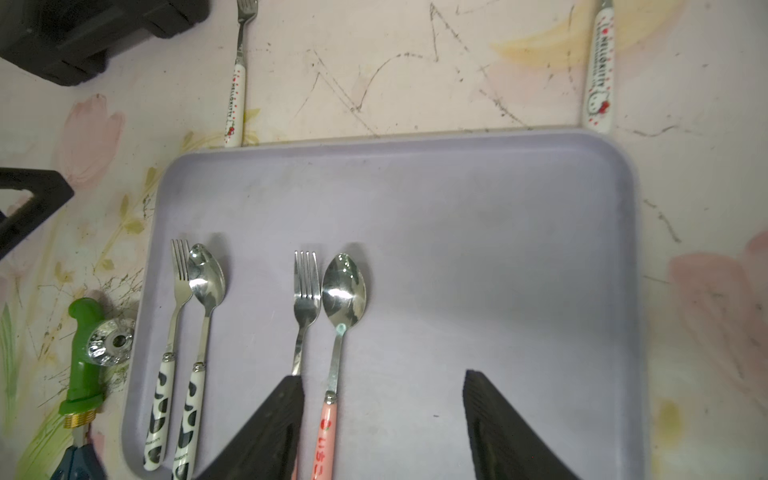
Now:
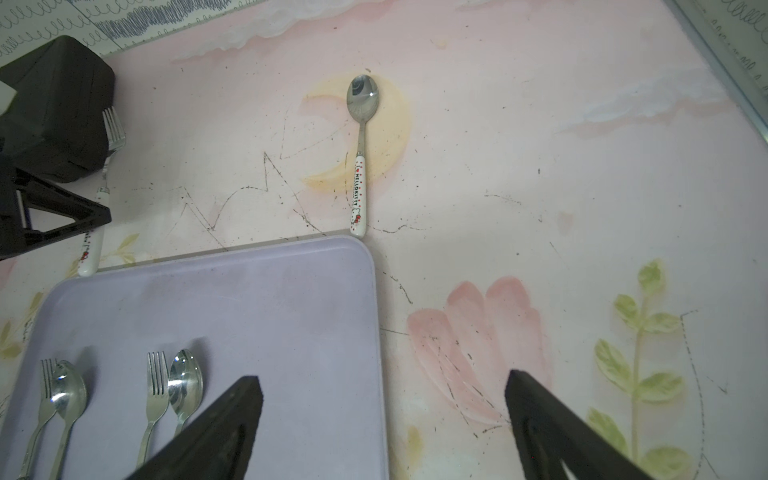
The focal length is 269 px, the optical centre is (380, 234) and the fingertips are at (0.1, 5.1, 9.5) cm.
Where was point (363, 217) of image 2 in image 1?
[612, 106]
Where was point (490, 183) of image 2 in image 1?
out of view
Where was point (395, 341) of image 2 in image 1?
[646, 290]
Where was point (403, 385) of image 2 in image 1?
[656, 348]
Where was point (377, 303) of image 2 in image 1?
[630, 233]
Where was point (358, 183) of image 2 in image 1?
[605, 51]
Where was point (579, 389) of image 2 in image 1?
out of view
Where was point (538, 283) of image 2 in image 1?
out of view
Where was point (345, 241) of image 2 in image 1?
[575, 141]
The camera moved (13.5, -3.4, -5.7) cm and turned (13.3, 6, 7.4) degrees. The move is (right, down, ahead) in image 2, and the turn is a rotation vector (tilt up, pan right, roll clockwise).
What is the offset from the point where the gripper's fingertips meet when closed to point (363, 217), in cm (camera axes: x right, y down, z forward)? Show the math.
In image 1: (612, 106)
Lens distortion: small
With the camera's turn undone = (612, 106) rotated by (-13.3, -6, -7.4) degrees = (539, 160)
Shift in x = 539 - 363 = 176 px
Pixels from centre = 539 - 380 = 159 px
Depth = (focal length * move right - pixels from centre * move ahead) / shift = (269 * 13.5 - 159 * (-5.7)) / 176 = (3631.5 - (-906.3)) / 176 = 4537.8 / 176 = 25.8 cm
Right of the camera = (x - centre x) * depth / focal length = (363 - 380) * 25.8 / 269 = -1.6 cm
Down from the camera = (y - centre y) * depth / focal length = (217 - 234) * 25.8 / 269 = -1.6 cm
Offset = (right, down, depth) - fingertips = (-1.6, -1.6, 25.8) - (0.1, 5.1, 9.5) = (-1.7, -6.7, 16.3) cm
Between the fingers? no
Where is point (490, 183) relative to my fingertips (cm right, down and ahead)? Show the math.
In image 1: out of view, so can't triangulate
Estimated depth ≈ 25.1 cm
Right of the camera ≈ 10.3 cm
Down from the camera ≈ -4.5 cm
Offset = (right, down, depth) - fingertips = (10.3, -4.5, 25.1) - (0.1, 5.1, 9.5) = (10.2, -9.6, 15.6) cm
Between the fingers? no
